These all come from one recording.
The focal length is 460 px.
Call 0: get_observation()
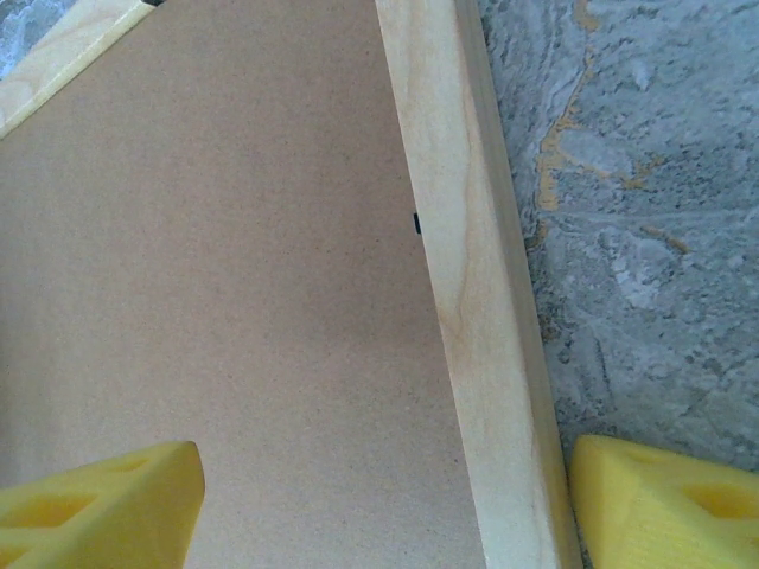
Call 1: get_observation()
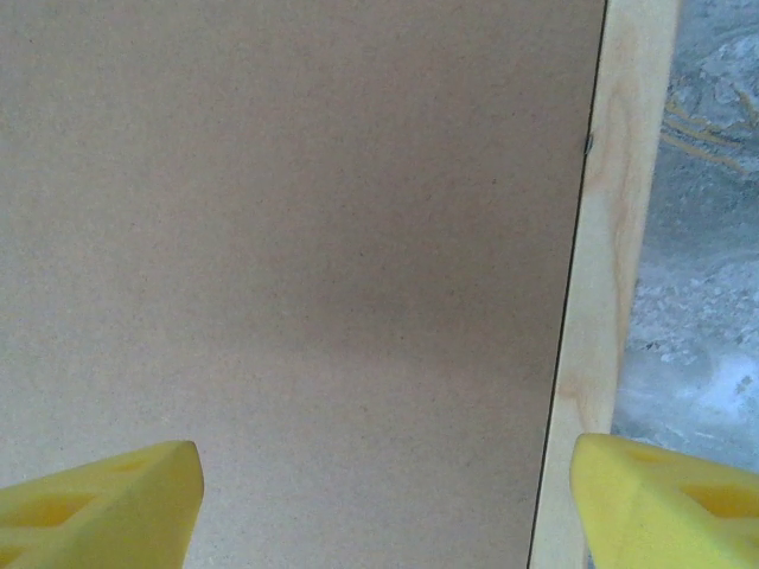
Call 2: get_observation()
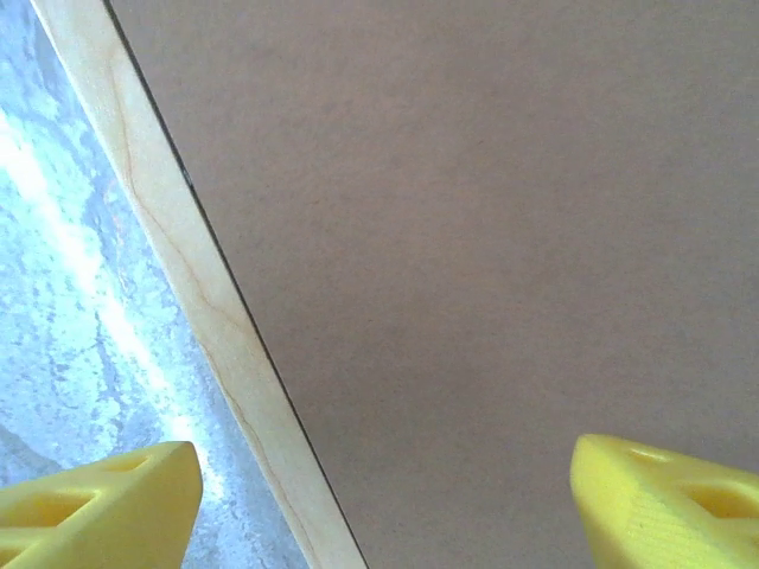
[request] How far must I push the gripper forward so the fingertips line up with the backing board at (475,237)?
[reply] Looks like 67 mm.
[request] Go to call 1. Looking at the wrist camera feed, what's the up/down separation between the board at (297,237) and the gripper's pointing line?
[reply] Nudge it 24 mm up.
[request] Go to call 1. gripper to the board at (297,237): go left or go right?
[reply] Left, no doubt.
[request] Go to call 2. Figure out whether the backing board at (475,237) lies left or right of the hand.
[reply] Hmm, right.
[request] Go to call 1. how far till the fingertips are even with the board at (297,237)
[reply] Around 68 mm forward.
